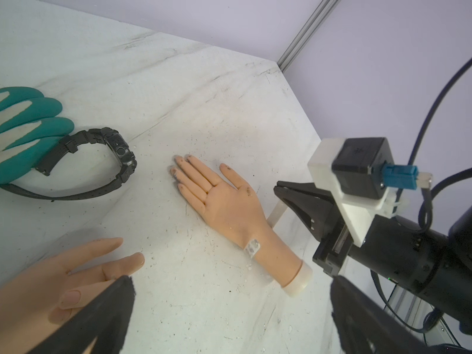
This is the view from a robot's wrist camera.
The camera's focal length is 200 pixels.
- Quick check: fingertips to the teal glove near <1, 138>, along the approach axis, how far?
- Roughly 5.5 inches ahead of the tips.
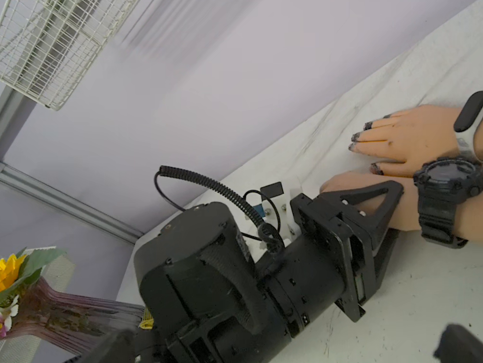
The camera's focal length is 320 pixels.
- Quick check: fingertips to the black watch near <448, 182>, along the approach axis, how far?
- Roughly 6.2 inches ahead of the tips.
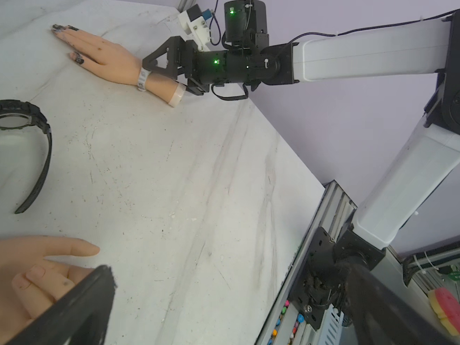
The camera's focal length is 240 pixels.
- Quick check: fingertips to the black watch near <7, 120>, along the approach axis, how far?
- Roughly 9.2 inches ahead of the tips.
